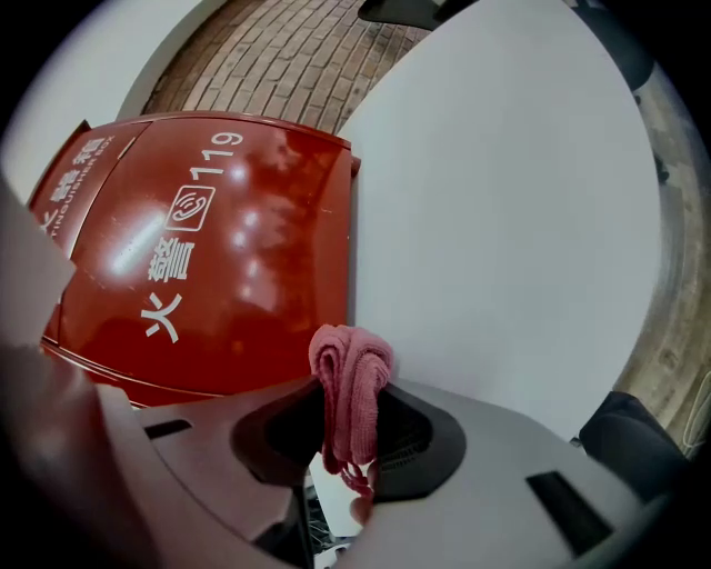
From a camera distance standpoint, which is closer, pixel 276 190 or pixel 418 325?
pixel 418 325

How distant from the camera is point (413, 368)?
0.107 meters

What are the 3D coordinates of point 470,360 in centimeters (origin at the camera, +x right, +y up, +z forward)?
(6.5, -3.8, 7.7)

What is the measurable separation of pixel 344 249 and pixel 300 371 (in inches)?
4.45

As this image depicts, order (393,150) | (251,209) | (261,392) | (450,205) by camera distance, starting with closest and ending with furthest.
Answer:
(261,392)
(450,205)
(251,209)
(393,150)

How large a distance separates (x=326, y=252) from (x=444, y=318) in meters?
0.109

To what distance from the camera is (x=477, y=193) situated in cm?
7.8

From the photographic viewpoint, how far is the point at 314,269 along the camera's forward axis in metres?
0.139

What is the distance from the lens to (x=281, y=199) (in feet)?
0.448

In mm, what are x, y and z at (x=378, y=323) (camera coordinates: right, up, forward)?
(23, -29, 145)

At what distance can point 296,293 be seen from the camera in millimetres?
129

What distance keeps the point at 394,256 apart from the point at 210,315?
0.150 m

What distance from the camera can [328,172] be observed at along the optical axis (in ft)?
0.546

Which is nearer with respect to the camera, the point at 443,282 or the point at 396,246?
the point at 443,282

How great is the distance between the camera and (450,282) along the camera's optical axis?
9.2 centimetres

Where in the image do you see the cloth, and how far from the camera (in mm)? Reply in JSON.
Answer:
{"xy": [350, 378], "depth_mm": 90}

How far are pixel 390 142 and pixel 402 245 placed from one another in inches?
5.38

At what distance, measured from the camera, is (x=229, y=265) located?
0.110 meters
